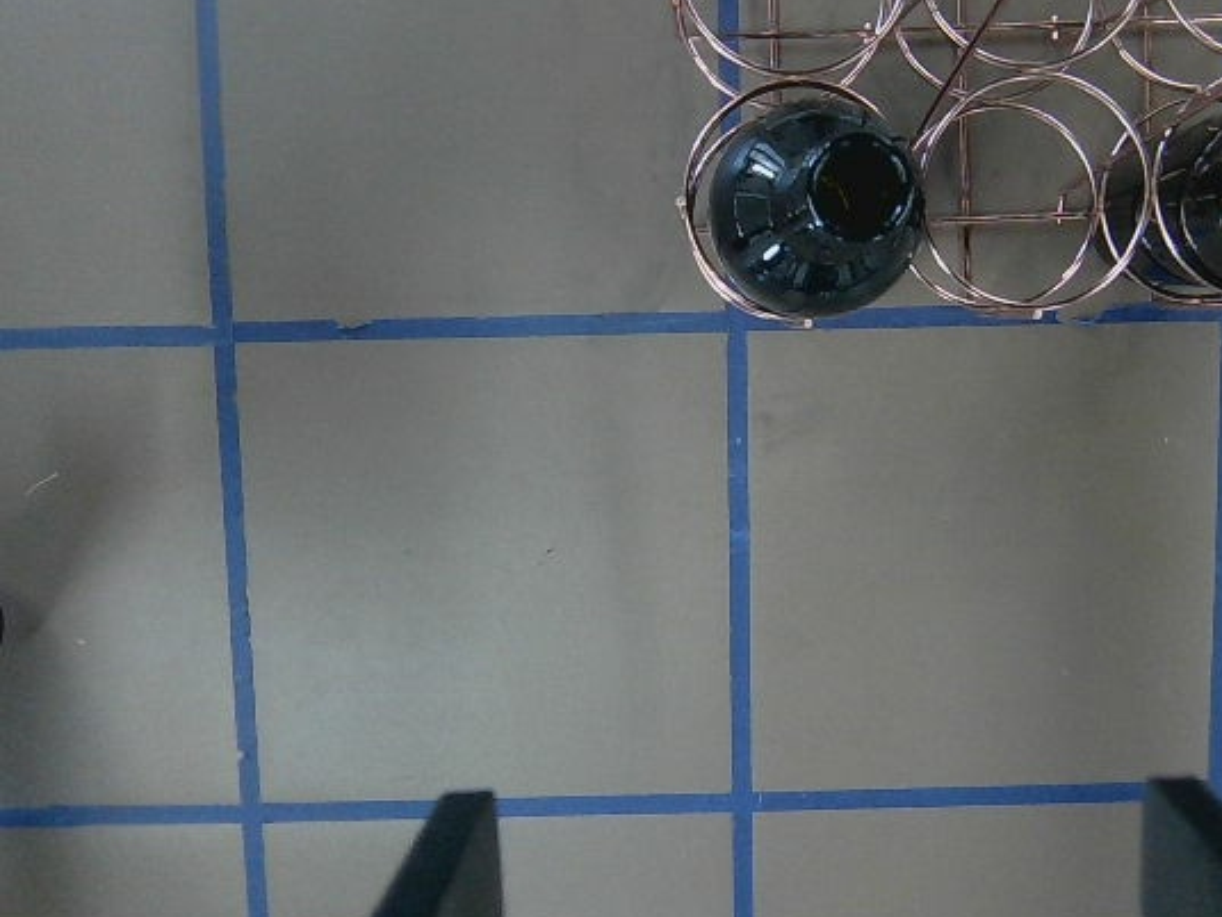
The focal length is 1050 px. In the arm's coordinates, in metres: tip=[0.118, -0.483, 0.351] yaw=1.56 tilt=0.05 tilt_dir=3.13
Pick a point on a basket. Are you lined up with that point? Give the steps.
Basket: at (1004, 10)
Where the gripper would land: (762, 510)
Error right in the image: about 0.114 m
Error up in the image: about 0.235 m
Image right, in the arm's axes = (cos(yaw), sin(yaw)) = (cos(1.56), sin(1.56)) = (0.011, 1.000)
Image up, in the arm's axes = (-sin(yaw), cos(yaw)) = (-1.000, 0.011)
Move = error right * image right + error up * image up = 0.114 * (0.011, 1.000) + 0.235 * (-1.000, 0.011) = (-0.234, 0.117) m
New position = tip + move = (0.118, -0.483) + (-0.234, 0.117) = (-0.116, -0.366) m
Length of the move = sqrt((-0.234)^2 + 0.117^2) = 0.262 m
Lined up (within 0.02 m)? 0.262 >= 0.02, so no
